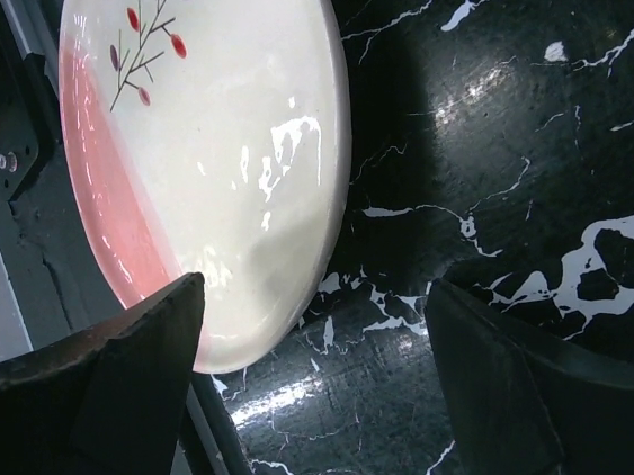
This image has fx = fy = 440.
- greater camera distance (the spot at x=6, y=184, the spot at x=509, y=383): The spot at x=6, y=184
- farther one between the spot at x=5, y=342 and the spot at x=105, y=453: The spot at x=5, y=342
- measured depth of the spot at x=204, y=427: 0.232 meters
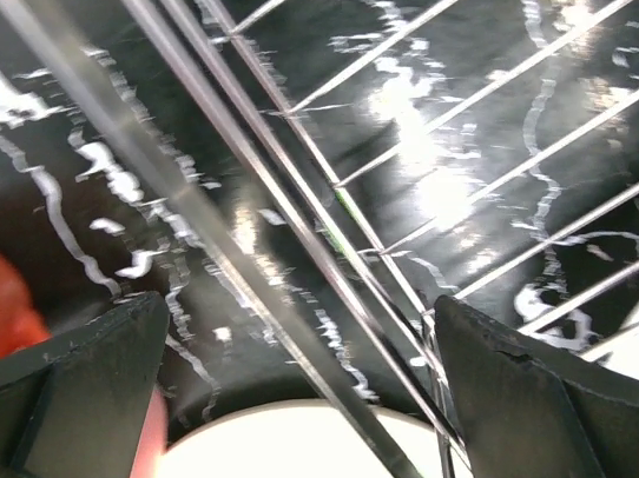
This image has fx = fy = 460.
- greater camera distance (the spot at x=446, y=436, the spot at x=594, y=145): The spot at x=446, y=436
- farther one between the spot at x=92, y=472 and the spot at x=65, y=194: The spot at x=65, y=194
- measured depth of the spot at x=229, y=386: 0.215 meters
